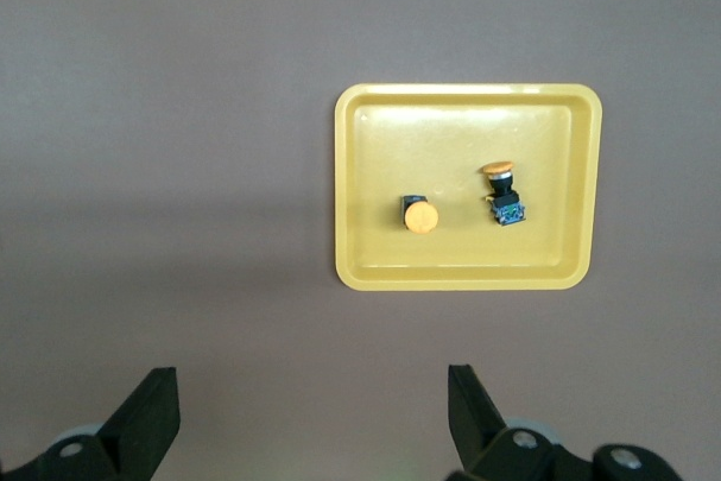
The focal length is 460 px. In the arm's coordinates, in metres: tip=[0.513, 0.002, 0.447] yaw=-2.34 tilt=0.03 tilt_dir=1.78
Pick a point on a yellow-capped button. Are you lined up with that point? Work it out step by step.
Yellow-capped button: at (421, 216)
Spot straight below the gripper: (338, 205)
Offset right in the picture ~ 0.097 m
Offset up in the picture ~ -0.006 m
Picture right, in the arm's axes = (cos(yaw), sin(yaw)) = (cos(-2.34), sin(-2.34)) = (-0.696, -0.718)
Picture up, in the arm's axes = (-sin(yaw), cos(yaw)) = (0.718, -0.696)
Move = offset right * picture right + offset up * picture up = 0.097 * (-0.696, -0.718) + (-0.006) * (0.718, -0.696) = (-0.072, -0.065) m
New position = tip + move = (0.513, 0.002) + (-0.072, -0.065) = (0.441, -0.063) m
Distance to move = sqrt((-0.072)**2 + (-0.065)**2) = 0.097 m
Lined up (within 0.02 m)? 0.097 >= 0.02, so no
